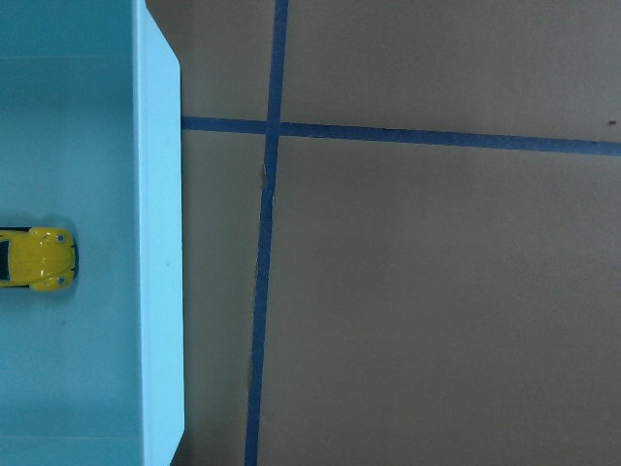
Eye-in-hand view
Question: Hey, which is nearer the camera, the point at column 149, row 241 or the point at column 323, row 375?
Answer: Looking at the point at column 149, row 241 and the point at column 323, row 375, what sits nearer the lens is the point at column 149, row 241.

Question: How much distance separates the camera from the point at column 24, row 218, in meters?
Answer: The point at column 24, row 218 has a depth from the camera of 0.357 m.

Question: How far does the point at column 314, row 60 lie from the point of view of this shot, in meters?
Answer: The distance between the lens and the point at column 314, row 60 is 0.349 m.

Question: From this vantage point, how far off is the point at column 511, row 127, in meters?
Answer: The distance from the camera to the point at column 511, row 127 is 0.347 m.

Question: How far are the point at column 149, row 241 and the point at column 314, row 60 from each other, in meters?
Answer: The distance separating the point at column 149, row 241 and the point at column 314, row 60 is roughly 0.187 m.

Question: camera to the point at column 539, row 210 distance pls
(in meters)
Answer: The image puts the point at column 539, row 210 at a depth of 0.349 m.

